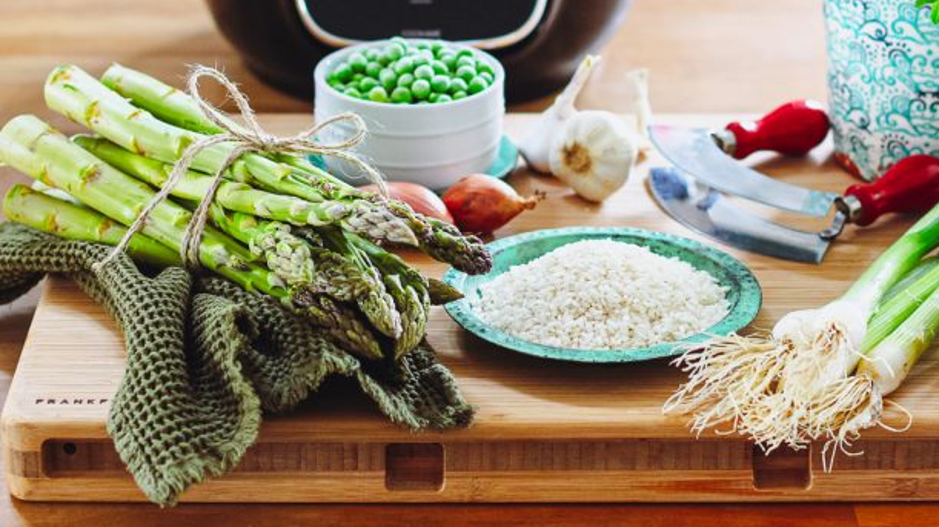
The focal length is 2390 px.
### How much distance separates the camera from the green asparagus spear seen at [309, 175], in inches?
~43.2 inches

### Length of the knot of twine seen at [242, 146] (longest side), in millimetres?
~137 millimetres

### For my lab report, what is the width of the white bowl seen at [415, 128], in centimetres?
~9.4 centimetres

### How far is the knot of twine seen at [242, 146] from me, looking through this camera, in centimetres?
~108.5 centimetres

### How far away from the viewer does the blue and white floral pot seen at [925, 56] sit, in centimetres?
~121.0 centimetres

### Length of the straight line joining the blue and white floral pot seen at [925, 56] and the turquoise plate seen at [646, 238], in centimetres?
~17.7 centimetres

